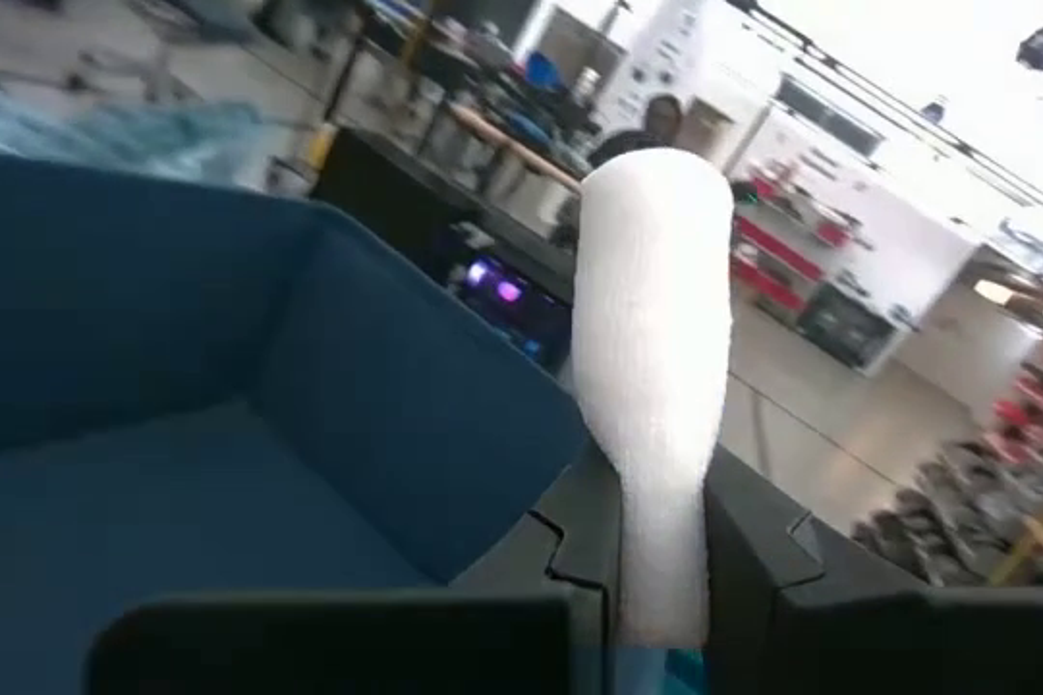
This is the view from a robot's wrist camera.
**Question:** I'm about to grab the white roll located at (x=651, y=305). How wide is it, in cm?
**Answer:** 2.2 cm

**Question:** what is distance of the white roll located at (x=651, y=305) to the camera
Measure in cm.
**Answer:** 9.5 cm

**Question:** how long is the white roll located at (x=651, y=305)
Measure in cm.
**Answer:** 7.5 cm

